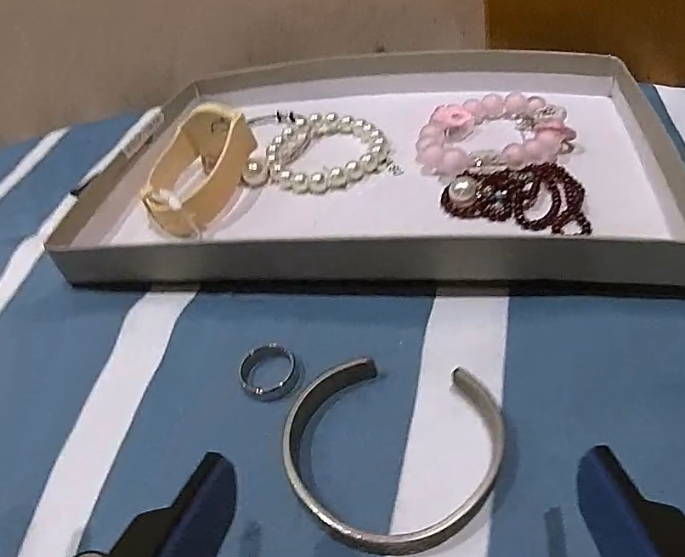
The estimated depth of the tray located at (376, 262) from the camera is 19.4 cm.
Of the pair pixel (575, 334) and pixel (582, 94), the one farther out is pixel (582, 94).
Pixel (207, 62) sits 43.1 cm from the camera.
